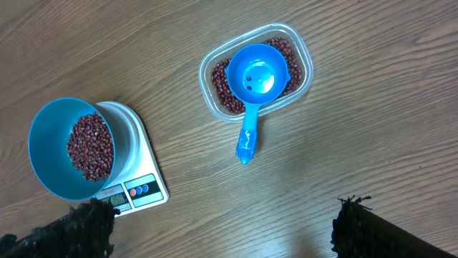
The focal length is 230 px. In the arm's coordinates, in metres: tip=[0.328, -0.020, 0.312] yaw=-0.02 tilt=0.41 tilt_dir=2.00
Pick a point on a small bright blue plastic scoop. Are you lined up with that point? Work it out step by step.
Small bright blue plastic scoop: at (256, 71)
Going straight down, the gripper lands at: (261, 136)
Offset right in the image ≈ -0.007 m
Offset up in the image ≈ 0.107 m
Image right, in the arm's axes = (cos(yaw), sin(yaw)) = (cos(-0.02), sin(-0.02)) = (1.000, -0.020)
Image up, in the arm's axes = (-sin(yaw), cos(yaw)) = (0.020, 1.000)
Move = offset right × image right + offset up × image up = -0.007 × (1.000, -0.020) + 0.107 × (0.020, 1.000) = (-0.005, 0.107) m
Target = tip + move = (0.328, -0.020) + (-0.005, 0.107) = (0.323, 0.087) m
Distance to move = √((-0.005)² + 0.107²) = 0.107 m
Lined up (within 0.02 m)? 0.107 ≥ 0.02, so no
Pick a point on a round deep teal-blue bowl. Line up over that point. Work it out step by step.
Round deep teal-blue bowl: at (61, 178)
Going straight down, the gripper lands at: (261, 136)
Offset right in the image ≈ -0.346 m
Offset up in the image ≈ -0.077 m
Image right, in the arm's axes = (cos(yaw), sin(yaw)) = (cos(-0.02), sin(-0.02)) = (1.000, -0.020)
Image up, in the arm's axes = (-sin(yaw), cos(yaw)) = (0.020, 1.000)
Move = offset right × image right + offset up × image up = -0.346 × (1.000, -0.020) + (-0.077) × (0.020, 1.000) = (-0.348, -0.070) m
Target = tip + move = (0.328, -0.020) + (-0.348, -0.070) = (-0.020, -0.090) m
Distance to move = √((-0.348)² + (-0.070)²) = 0.355 m
Already lined up (within 0.02 m)? 0.355 ≥ 0.02, so no
